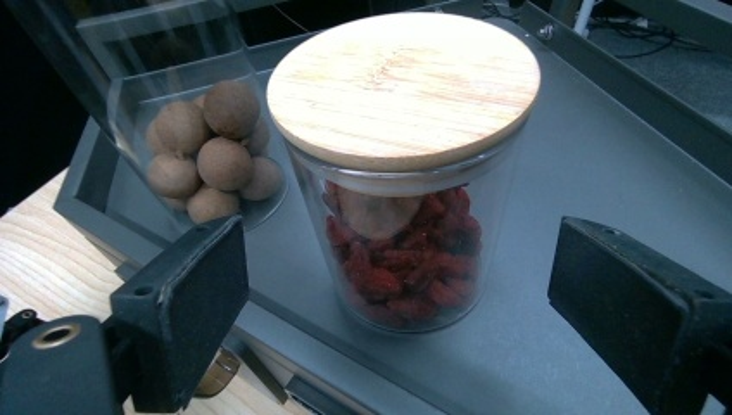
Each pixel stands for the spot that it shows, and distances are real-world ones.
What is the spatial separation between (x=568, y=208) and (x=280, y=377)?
0.146 metres

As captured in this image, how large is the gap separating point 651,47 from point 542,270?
1.923m

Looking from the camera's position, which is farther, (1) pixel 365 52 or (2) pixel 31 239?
(2) pixel 31 239

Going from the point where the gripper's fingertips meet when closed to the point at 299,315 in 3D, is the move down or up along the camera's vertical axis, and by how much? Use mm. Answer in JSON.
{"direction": "down", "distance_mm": 36}

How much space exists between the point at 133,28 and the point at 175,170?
5.6 cm

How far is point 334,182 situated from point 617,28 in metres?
2.067

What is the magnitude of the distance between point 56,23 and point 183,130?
1.78 inches

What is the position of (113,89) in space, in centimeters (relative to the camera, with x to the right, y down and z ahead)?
(-8.3, -3.9, 12.3)

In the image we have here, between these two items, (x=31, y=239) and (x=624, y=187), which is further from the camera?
(x=31, y=239)

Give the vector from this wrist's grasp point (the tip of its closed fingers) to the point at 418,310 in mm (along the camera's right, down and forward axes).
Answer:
(9, 28, 14)

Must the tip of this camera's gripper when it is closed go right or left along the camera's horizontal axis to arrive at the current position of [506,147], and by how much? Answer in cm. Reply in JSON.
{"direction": "right", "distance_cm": 2.2}

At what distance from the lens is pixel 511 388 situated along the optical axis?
0.401 ft

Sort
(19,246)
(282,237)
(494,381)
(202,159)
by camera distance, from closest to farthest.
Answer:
(494,381) < (202,159) < (282,237) < (19,246)

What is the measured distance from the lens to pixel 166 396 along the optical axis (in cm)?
6.4

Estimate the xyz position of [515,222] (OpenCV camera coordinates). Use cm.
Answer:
(6.6, 0.7, 16.5)

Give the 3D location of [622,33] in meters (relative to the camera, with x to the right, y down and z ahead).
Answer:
(1.130, -0.762, 1.637)

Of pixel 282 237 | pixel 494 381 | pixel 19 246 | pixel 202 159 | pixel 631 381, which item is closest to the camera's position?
pixel 631 381

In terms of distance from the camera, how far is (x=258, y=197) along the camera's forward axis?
0.176 m

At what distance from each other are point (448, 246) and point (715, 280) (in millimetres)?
115

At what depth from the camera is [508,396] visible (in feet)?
0.396

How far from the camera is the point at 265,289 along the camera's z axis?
157 millimetres

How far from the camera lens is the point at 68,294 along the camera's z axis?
1.061 feet

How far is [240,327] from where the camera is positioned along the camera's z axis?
0.124m

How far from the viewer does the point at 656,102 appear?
0.190 metres

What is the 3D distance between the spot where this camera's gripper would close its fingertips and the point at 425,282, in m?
0.019

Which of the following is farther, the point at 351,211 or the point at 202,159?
the point at 202,159

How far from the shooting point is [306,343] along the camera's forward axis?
0.118m
